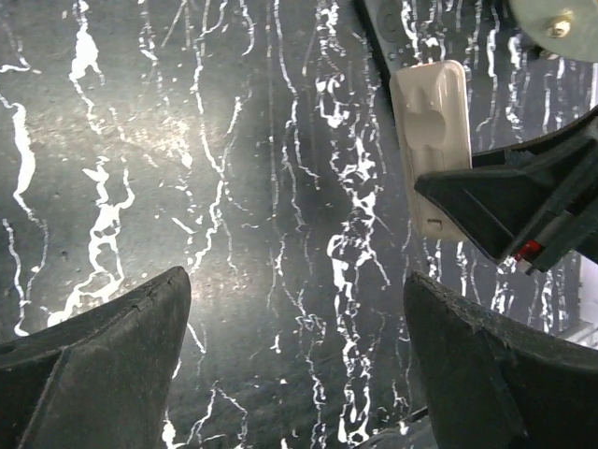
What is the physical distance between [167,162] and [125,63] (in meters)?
0.065

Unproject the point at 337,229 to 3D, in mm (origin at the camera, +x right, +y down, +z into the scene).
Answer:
(34, 5, 358)

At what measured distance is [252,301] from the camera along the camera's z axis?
0.316 metres

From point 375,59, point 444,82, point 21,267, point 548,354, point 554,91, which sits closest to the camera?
point 548,354

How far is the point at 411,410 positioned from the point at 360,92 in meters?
0.341

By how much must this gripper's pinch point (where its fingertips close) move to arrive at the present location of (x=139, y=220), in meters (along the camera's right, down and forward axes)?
(-0.102, -0.022, 0.113)

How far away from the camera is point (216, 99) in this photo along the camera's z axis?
284 mm

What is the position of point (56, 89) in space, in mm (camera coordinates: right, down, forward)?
(-138, -77, 230)

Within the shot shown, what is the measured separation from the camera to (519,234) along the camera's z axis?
24.4 centimetres

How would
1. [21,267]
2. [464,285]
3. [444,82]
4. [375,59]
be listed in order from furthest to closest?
[464,285] → [375,59] → [444,82] → [21,267]

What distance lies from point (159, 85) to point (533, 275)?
1.831 ft

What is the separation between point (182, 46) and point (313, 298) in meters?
0.219

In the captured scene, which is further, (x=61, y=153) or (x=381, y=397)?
(x=381, y=397)

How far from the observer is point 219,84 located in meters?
0.284

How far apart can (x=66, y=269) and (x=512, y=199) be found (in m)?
0.272

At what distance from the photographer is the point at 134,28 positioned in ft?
0.819

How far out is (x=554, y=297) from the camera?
621 millimetres

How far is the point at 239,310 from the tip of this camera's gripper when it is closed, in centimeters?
17.3

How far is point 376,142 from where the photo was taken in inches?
14.72

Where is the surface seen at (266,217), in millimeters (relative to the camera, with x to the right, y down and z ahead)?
(-25, -5, 315)

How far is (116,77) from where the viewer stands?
247 mm

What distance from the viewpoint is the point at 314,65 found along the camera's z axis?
12.91 inches

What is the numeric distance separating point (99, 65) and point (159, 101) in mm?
39

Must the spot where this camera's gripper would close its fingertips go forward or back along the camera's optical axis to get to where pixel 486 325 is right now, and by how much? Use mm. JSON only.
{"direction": "back", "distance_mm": 59}

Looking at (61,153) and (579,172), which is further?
(61,153)

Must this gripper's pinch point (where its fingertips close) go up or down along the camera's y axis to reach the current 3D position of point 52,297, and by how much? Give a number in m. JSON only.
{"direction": "down", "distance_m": 0.024}

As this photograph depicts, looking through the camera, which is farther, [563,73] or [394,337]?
[563,73]
